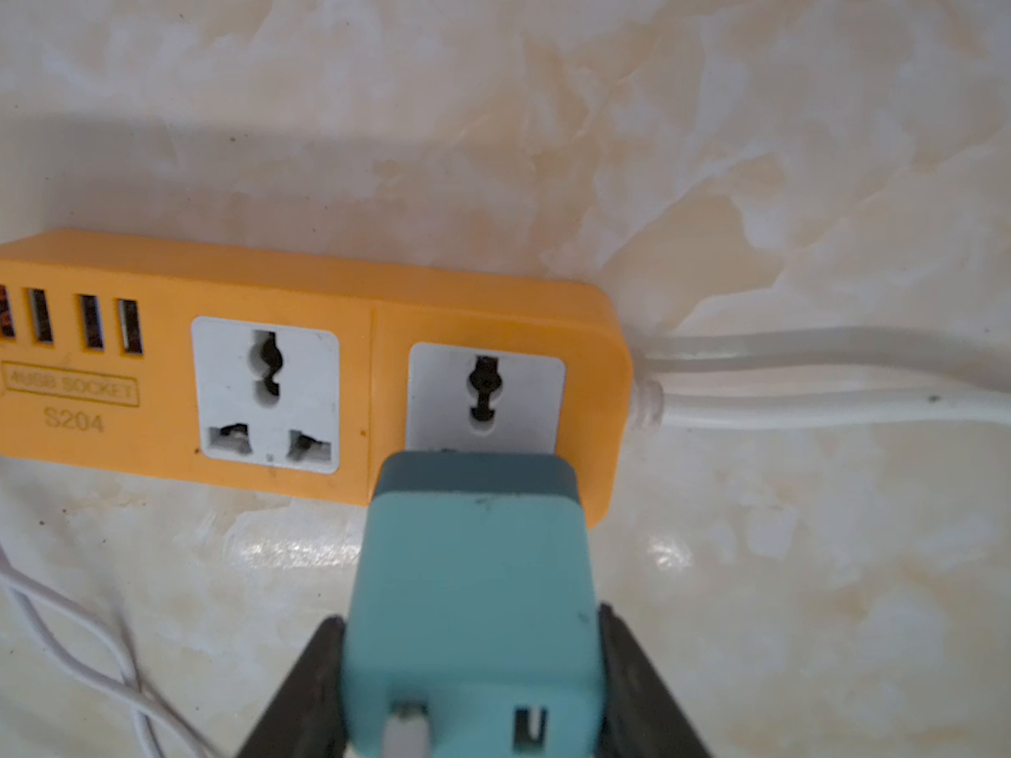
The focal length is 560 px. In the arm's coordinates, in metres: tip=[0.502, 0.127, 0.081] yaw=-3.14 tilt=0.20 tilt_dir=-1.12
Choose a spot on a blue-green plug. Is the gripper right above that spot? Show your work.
Blue-green plug: at (472, 551)
Spot straight below the gripper: (473, 658)
Error right in the picture ≈ -0.001 m
Error up in the picture ≈ 0.017 m
Picture right, in the arm's axes = (cos(yaw), sin(yaw)) = (cos(-3.14), sin(-3.14)) = (-1.000, -0.002)
Picture up, in the arm's axes = (-sin(yaw), cos(yaw)) = (0.002, -1.000)
Move = error right × picture right + error up × picture up = -0.001 × (-1.000, -0.002) + 0.017 × (0.002, -1.000) = (0.001, -0.017) m
Target = tip + move = (0.502, 0.127) + (0.001, -0.017) = (0.503, 0.110) m
Distance to move = √(0.001² + (-0.017)²) = 0.017 m
Lined up (within 0.02 m)? 0.017 < 0.02, so yes
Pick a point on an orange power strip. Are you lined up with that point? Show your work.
Orange power strip: at (156, 429)
Spot straight below the gripper: (473, 658)
Error right in the picture ≈ -0.078 m
Error up in the picture ≈ 0.019 m
Picture right, in the arm's axes = (cos(yaw), sin(yaw)) = (cos(-3.14), sin(-3.14)) = (-1.000, -0.002)
Picture up, in the arm's axes = (-sin(yaw), cos(yaw)) = (0.002, -1.000)
Move = error right × picture right + error up × picture up = -0.078 × (-1.000, -0.002) + 0.019 × (0.002, -1.000) = (0.078, -0.019) m
Target = tip + move = (0.502, 0.127) + (0.078, -0.019) = (0.580, 0.108) m
Distance to move = √(0.078² + (-0.019)²) = 0.080 m
Lined up (within 0.02 m)? 0.080 ≥ 0.02, so no
